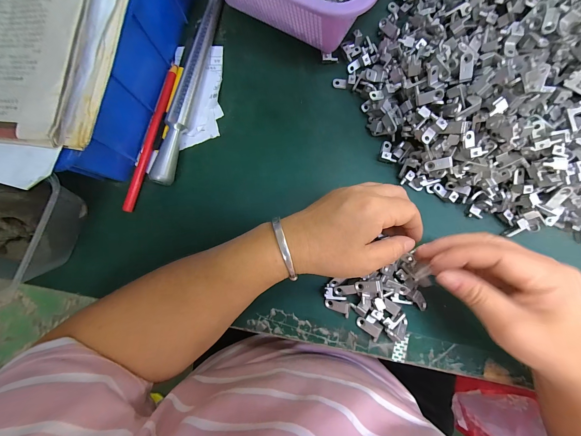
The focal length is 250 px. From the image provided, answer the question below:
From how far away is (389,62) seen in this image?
261mm

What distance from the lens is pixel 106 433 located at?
0.136 meters

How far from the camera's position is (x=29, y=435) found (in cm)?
12.0

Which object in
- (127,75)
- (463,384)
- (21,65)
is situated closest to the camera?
(21,65)

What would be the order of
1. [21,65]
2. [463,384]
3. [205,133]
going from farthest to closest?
[463,384], [205,133], [21,65]

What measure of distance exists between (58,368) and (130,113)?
0.211 meters

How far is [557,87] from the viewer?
21.3cm

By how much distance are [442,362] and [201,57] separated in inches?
15.43

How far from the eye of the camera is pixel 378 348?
245mm

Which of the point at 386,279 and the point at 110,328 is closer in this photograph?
the point at 110,328

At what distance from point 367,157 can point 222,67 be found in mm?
189

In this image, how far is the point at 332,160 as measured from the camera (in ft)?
0.872

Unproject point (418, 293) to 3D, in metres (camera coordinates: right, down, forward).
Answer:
(0.123, 0.072, 0.240)

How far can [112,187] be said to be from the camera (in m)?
0.257

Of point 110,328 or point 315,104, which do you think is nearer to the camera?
point 110,328

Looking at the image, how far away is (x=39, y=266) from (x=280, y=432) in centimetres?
23.4

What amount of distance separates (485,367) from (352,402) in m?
0.144

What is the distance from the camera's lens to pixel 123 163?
0.247m

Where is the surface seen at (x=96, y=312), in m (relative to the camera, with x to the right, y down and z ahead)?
(-0.144, 0.070, 0.187)

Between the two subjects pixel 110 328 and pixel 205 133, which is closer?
pixel 110 328

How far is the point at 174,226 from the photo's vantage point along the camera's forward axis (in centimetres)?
26.4

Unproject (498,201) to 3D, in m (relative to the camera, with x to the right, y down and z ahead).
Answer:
(0.207, -0.016, 0.248)

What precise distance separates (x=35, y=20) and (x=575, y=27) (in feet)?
1.356
